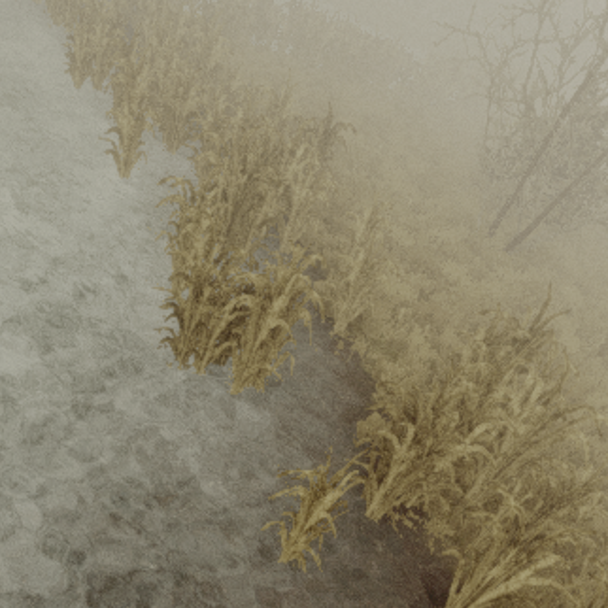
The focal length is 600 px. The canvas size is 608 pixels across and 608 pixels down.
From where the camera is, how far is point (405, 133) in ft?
62.9

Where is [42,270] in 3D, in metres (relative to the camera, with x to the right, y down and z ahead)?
(-3.39, -0.40, 7.64)

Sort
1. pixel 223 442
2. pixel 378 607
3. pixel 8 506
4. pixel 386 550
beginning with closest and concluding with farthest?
pixel 8 506 → pixel 378 607 → pixel 386 550 → pixel 223 442

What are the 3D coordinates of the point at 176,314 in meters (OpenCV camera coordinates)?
(-1.42, 0.14, 6.57)

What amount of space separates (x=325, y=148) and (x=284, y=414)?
6135mm

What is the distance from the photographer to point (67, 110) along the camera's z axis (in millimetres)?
12079

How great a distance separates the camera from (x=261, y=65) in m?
18.6

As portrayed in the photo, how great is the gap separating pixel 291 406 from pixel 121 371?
2.03 meters

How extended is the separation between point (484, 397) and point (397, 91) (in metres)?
18.9

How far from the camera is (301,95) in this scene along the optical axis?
17.7m

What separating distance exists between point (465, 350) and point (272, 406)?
2296mm

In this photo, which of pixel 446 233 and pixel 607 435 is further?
pixel 446 233

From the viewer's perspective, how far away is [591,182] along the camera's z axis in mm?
16047

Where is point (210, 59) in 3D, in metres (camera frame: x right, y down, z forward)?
(-2.14, -5.36, 14.03)

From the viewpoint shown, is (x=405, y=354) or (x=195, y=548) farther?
(x=405, y=354)

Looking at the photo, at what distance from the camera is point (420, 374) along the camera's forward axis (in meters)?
8.22

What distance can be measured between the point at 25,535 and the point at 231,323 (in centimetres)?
320

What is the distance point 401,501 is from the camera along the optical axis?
19.3ft

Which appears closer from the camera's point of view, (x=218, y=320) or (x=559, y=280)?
(x=218, y=320)

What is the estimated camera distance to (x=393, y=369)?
807 cm

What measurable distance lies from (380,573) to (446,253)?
734 cm

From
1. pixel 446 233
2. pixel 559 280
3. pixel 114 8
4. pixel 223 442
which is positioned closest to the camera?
pixel 223 442
